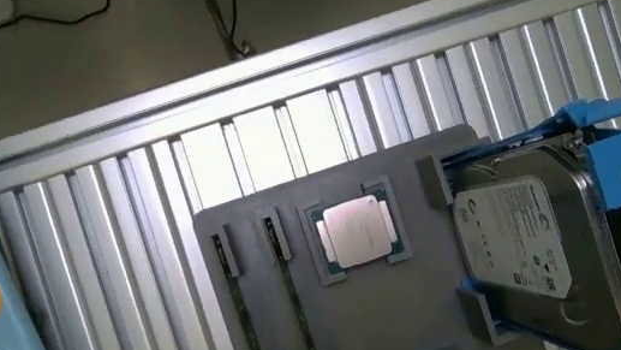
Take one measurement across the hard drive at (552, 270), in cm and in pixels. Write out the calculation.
True size: about 10.0 cm
Edge pixels: (514, 146), (576, 347)
Size in pixels = sqrt((576 - 514)^2 + (347 - 146)^2) = 210 px
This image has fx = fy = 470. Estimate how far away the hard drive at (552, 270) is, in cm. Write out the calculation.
Distance from the camera = focal length * true size / size in pixels = 470 * 10.0 / 210 = 22.4 cm
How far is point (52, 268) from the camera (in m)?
0.345
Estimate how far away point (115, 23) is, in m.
1.211
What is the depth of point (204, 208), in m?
0.336
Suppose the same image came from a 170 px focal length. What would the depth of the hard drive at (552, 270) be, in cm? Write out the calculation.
Distance from the camera = focal length * true size / size in pixels = 170 * 10.0 / 210 = 8.1 cm
